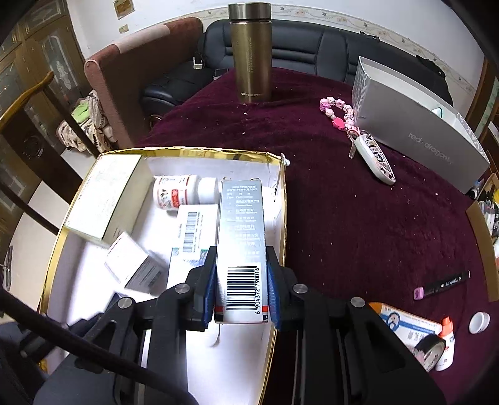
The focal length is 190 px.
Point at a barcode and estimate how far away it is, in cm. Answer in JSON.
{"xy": [241, 288], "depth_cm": 9.2}
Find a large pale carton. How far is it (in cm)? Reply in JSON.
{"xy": [100, 196], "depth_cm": 15.7}
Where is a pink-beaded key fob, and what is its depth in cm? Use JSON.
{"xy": [374, 156], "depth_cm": 19.2}
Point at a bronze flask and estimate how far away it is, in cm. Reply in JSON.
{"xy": [249, 56], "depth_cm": 23.5}
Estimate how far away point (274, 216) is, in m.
0.18
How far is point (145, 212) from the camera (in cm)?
19.3
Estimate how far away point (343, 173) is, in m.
0.21
